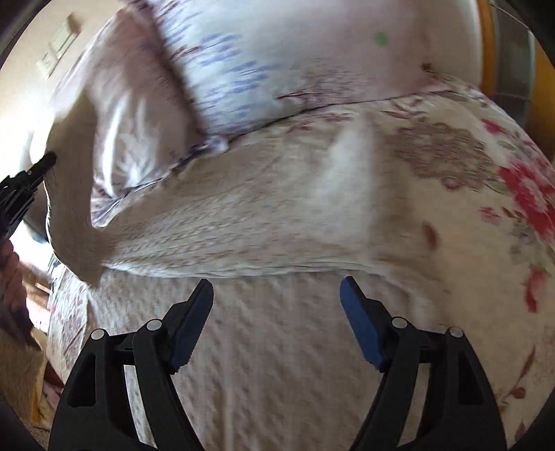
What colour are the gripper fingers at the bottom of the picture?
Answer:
Black
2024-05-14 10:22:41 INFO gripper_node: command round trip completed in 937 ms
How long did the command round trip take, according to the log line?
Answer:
937 ms
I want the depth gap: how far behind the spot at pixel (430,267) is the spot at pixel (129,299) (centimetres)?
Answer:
~7.8 cm.
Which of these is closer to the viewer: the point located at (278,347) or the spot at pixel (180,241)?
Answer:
The point located at (278,347).
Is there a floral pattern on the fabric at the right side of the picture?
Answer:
Yes, the fabric on the right has a floral pattern.
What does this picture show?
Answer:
A plain greyish-beige cloth is spread over a floral-patterned surface with patterned cushions behind it, while black grippers reach in from the bottom and one lifts the cloth at the left.
